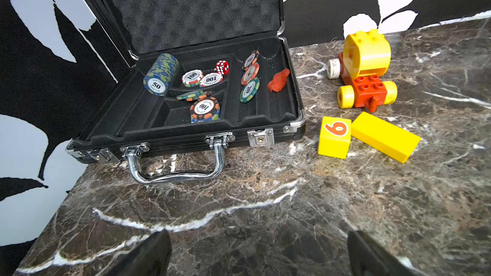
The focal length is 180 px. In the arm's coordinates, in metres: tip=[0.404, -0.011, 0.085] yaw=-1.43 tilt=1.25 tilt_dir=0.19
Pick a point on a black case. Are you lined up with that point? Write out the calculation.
Black case: at (206, 19)
Spot straight below the gripper: (271, 267)
Error right in the picture: about -0.085 m
Error up in the picture: about 0.324 m
Picture right, in the arm's axes = (cos(yaw), sin(yaw)) = (cos(-1.43), sin(-1.43)) = (0.140, -0.990)
Picture up, in the arm's axes = (-sin(yaw), cos(yaw)) = (0.990, 0.140)
Move = error right * picture right + error up * picture up = -0.085 * (0.140, -0.990) + 0.324 * (0.990, 0.140) = (0.309, 0.130) m
Target = tip + move = (0.404, -0.011) + (0.309, 0.130) = (0.713, 0.119) m
Distance to move = sqrt(0.309^2 + 0.130^2) = 0.335 m
Lined up (within 0.02 m)? 0.335 >= 0.02, so no
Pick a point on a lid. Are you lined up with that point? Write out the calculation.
Lid: at (170, 12)
Spot straight below the gripper: (271, 267)
Error right in the picture: about -0.144 m
Error up in the picture: about 0.329 m
Picture right, in the arm's axes = (cos(yaw), sin(yaw)) = (cos(-1.43), sin(-1.43)) = (0.140, -0.990)
Picture up, in the arm's axes = (-sin(yaw), cos(yaw)) = (0.990, 0.140)
Move = error right * picture right + error up * picture up = -0.144 * (0.140, -0.990) + 0.329 * (0.990, 0.140) = (0.306, 0.189) m
Target = tip + move = (0.404, -0.011) + (0.306, 0.189) = (0.710, 0.178) m
Distance to move = sqrt(0.306^2 + 0.189^2) = 0.360 m
Lined up (within 0.02 m)? 0.360 >= 0.02, so no
